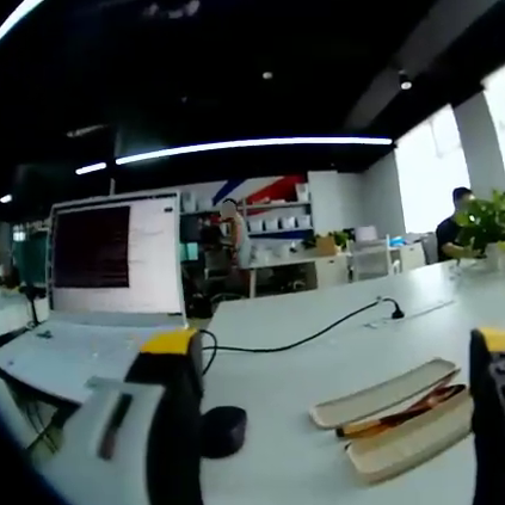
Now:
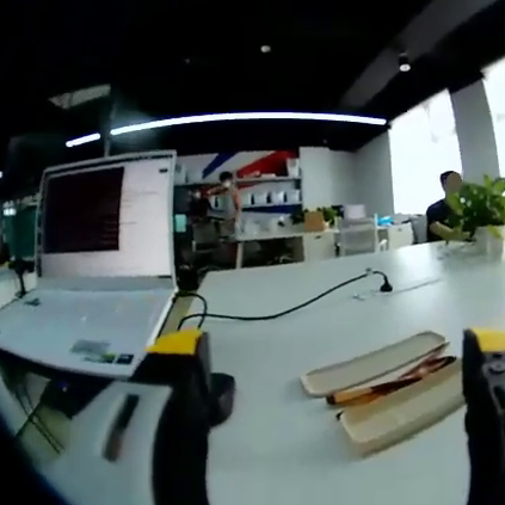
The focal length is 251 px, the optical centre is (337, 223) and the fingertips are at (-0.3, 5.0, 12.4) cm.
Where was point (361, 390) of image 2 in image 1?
[370, 422]
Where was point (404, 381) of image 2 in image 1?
[413, 412]
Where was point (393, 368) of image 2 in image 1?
[402, 398]
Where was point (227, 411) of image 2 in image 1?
[239, 442]
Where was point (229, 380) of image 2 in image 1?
[241, 413]
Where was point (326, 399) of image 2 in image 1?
[335, 431]
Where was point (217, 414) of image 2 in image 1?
[230, 446]
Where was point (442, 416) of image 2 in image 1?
[448, 445]
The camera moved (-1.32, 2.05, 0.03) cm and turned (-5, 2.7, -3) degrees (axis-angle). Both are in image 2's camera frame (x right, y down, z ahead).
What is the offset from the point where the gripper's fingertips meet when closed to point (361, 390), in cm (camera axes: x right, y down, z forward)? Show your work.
In image 1: (370, 422)
Lens distortion: too large to triangulate
Depth by eye ~ 25.6 cm
Right of the camera ~ 2.9 cm
Down from the camera ~ 20.5 cm
From the fingertips = (right, down, depth) - fingertips = (2.9, 20.5, 25.6) - (-0.3, 5.0, 12.4) = (3.2, 15.5, 13.2) cm
Is that point where the fingertips would close? no
